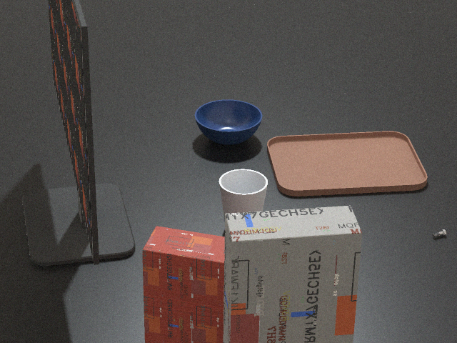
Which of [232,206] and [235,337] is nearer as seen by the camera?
[235,337]

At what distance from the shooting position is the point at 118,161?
2196 millimetres

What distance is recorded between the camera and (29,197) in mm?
2066

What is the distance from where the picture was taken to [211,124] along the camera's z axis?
7.524 feet

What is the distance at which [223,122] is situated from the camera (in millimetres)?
2305

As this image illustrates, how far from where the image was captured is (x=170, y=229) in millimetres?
1619

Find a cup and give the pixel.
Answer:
(243, 191)

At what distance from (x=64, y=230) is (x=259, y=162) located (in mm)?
409

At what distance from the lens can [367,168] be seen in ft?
7.153

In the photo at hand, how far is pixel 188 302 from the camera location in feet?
5.255

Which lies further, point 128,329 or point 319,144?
point 319,144

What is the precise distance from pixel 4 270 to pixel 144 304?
0.367 m

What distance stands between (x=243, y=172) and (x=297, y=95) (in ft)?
1.552

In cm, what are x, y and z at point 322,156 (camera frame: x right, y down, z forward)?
(17.3, -2.7, 221.3)

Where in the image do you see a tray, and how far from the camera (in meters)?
[345,163], 2.192 meters

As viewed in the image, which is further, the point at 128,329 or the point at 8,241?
the point at 8,241

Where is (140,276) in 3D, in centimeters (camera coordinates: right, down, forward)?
(-13.9, 16.6, 188.9)

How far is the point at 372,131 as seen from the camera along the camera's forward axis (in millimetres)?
2279

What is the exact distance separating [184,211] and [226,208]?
0.111 meters
